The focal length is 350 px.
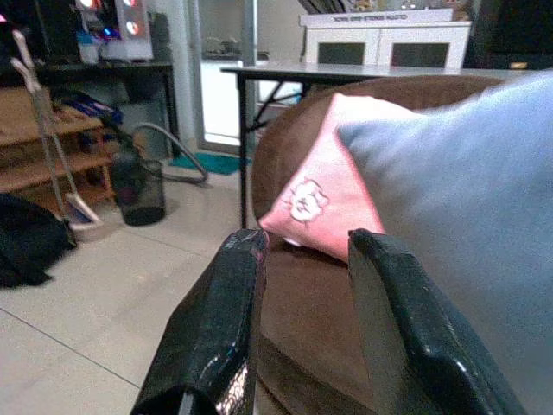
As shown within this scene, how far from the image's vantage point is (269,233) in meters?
0.785

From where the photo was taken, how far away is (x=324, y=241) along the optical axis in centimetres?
64.1

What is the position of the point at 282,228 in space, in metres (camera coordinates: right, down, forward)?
(0.003, 0.040, 0.682)

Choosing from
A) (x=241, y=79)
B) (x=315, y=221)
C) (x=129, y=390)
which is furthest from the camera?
(x=241, y=79)

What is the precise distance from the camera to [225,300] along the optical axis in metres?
0.064

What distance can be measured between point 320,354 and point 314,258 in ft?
0.663

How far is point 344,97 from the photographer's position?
80.9cm

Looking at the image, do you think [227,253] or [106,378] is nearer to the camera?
[227,253]

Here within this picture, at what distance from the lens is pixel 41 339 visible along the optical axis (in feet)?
3.273

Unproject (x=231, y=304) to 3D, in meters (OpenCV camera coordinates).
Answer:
(-0.009, 0.017, 0.063)

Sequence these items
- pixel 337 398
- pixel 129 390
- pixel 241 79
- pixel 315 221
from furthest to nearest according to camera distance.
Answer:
pixel 241 79, pixel 129 390, pixel 315 221, pixel 337 398

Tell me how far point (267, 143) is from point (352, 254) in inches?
28.42

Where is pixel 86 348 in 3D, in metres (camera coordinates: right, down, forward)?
(-0.535, 0.389, 0.967)

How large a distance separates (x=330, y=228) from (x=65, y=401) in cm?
75.6

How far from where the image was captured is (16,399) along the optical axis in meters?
0.834

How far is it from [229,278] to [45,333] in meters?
1.215

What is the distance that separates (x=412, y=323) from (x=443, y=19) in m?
1.728

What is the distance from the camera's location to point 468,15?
1469mm

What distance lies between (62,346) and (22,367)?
0.094 metres

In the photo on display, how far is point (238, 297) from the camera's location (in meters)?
0.064

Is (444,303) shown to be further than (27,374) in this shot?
No

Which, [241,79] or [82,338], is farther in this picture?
[241,79]

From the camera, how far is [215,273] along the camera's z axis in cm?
7.2
